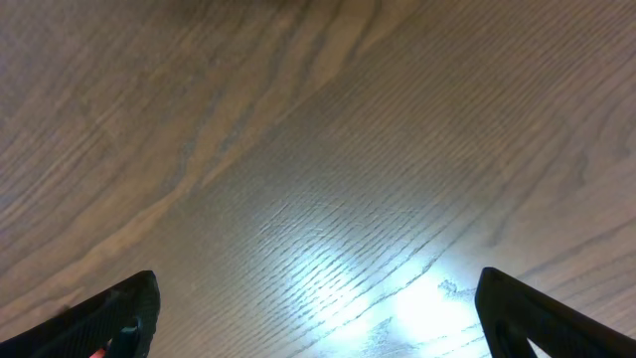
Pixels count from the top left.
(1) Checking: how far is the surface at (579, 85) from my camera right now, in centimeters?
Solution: 22.6
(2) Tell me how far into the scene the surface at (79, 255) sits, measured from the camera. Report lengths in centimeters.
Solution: 26.6
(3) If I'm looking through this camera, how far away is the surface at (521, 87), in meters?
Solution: 0.228
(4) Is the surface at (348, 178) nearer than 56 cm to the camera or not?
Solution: yes
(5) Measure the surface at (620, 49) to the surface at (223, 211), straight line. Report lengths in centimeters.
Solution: 30.7
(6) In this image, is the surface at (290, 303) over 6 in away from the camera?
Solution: yes
